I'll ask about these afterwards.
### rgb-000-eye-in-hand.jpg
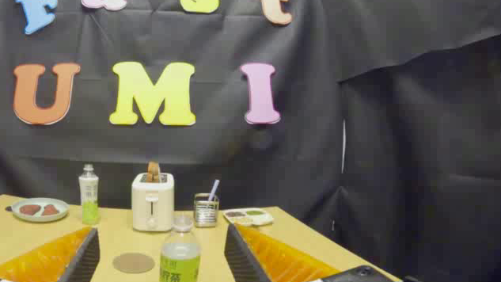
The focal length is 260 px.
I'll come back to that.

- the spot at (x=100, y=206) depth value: 86cm
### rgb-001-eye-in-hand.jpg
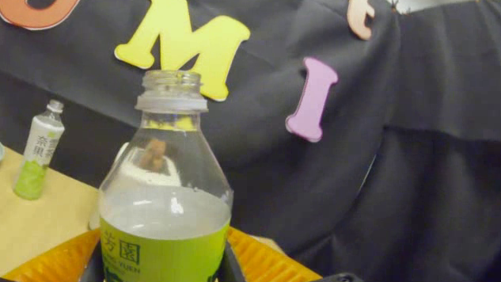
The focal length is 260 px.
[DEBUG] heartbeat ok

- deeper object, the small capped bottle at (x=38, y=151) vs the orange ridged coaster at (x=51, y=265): The small capped bottle
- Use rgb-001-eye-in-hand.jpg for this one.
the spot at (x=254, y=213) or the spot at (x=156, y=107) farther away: The spot at (x=254, y=213)
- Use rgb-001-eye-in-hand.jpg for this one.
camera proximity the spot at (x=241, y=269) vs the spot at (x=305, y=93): The spot at (x=241, y=269)
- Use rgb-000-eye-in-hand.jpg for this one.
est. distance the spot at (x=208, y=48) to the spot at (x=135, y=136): 54cm
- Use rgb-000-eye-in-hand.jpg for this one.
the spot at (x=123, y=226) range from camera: 68cm
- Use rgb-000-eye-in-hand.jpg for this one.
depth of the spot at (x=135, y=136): 92cm
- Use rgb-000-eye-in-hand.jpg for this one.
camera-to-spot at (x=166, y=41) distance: 98cm
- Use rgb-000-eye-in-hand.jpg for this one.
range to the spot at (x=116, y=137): 90cm
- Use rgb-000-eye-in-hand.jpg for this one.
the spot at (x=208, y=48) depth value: 104cm
